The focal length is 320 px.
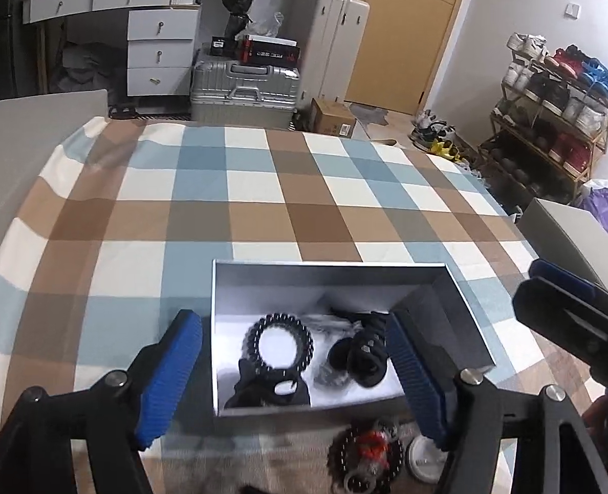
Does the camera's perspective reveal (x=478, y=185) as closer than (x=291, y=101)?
Yes

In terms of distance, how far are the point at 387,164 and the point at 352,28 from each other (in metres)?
1.23

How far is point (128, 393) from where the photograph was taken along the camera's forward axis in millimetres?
67

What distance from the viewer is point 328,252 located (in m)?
0.31

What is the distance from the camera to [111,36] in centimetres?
127.0

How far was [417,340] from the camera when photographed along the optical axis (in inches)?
3.64

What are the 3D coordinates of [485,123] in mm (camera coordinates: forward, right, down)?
(1726, 1220, -808)

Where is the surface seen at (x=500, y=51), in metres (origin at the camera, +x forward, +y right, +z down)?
(1.468, 1.306, -1.256)

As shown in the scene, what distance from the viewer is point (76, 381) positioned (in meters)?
0.16

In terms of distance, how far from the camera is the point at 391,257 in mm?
329

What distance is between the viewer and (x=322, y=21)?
1219 mm

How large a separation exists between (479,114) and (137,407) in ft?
7.59

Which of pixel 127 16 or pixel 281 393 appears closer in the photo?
pixel 281 393

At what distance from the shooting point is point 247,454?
0.538 feet

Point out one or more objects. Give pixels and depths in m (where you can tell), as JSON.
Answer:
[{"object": "black coil hair tie", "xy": [285, 342]}, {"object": "grey open box", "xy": [328, 273], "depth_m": 0.216}, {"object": "small round white lid", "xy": [426, 457], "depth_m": 0.180}]

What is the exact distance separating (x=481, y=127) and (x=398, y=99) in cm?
69.9

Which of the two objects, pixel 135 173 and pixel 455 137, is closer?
pixel 135 173

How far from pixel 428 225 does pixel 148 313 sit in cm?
34.2
